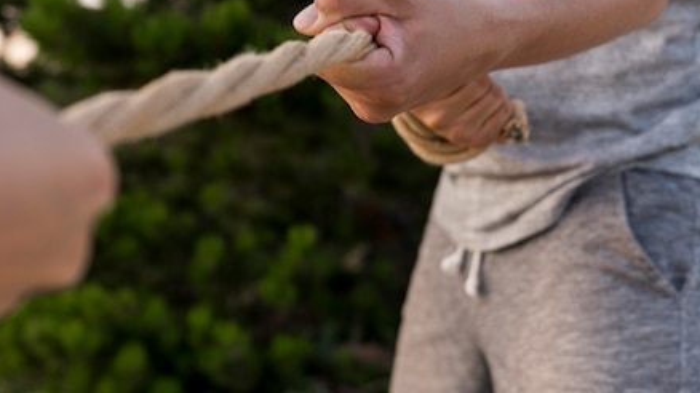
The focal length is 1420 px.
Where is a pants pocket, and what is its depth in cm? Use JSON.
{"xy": [664, 221], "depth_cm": 152.5}
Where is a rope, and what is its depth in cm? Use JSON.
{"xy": [234, 95], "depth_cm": 107.1}
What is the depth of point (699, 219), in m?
1.529
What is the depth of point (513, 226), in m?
1.601
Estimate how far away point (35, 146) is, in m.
0.833
